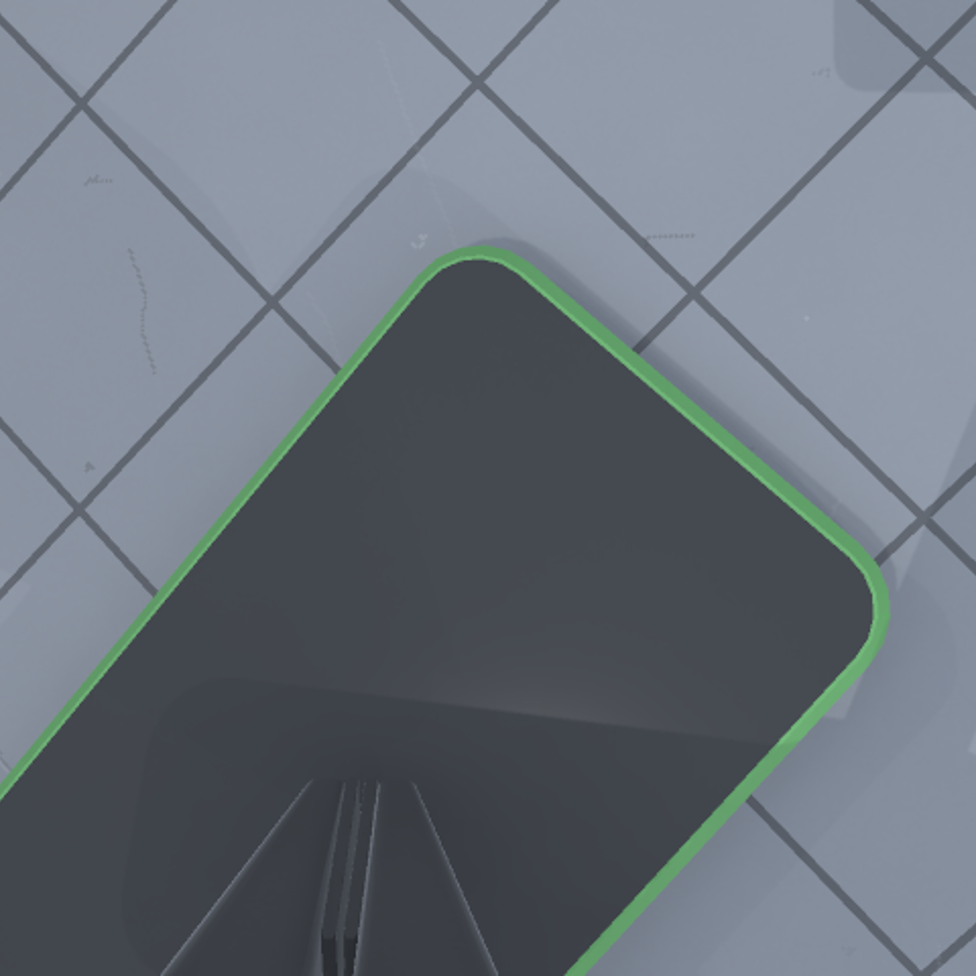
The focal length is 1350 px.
The camera sees the phone located at (440, 641) at a depth of seventeen centimetres.
Laterally, the phone located at (440, 641) lies away from the gripper tips by one centimetre right.
